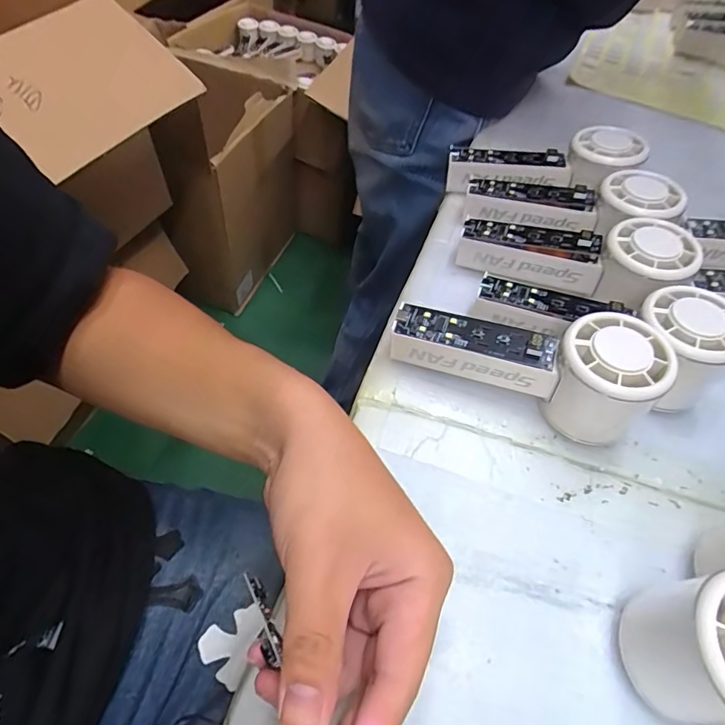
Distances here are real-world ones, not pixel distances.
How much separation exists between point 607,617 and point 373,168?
50.6 cm

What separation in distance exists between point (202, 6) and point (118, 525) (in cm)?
152.2

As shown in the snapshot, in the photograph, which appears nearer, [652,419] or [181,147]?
[652,419]

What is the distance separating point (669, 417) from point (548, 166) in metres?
0.22

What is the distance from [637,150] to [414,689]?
402 millimetres

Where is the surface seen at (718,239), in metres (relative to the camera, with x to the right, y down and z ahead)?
(0.275, -0.095, 0.385)

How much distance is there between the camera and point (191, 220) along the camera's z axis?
42.25 inches

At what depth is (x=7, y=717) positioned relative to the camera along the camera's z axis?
0.972 ft

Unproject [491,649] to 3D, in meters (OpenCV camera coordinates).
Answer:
(0.060, 0.132, 0.230)

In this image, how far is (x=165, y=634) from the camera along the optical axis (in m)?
0.35

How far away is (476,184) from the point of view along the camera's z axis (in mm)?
392

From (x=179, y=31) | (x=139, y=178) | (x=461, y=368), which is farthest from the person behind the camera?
(x=179, y=31)

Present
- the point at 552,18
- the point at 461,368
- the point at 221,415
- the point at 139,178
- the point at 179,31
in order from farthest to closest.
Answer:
1. the point at 179,31
2. the point at 139,178
3. the point at 552,18
4. the point at 461,368
5. the point at 221,415

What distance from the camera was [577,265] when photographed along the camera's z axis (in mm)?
342

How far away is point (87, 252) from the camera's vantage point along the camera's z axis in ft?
0.97

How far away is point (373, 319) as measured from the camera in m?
0.82

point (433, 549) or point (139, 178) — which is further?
point (139, 178)

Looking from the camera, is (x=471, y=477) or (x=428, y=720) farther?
(x=471, y=477)

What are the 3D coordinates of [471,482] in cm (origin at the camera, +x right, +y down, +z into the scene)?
(6.1, 6.7, 27.8)

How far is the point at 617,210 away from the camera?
1.172 ft

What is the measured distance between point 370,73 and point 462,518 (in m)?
0.47

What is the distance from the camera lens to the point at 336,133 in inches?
44.05

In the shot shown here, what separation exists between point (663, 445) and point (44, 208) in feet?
1.27
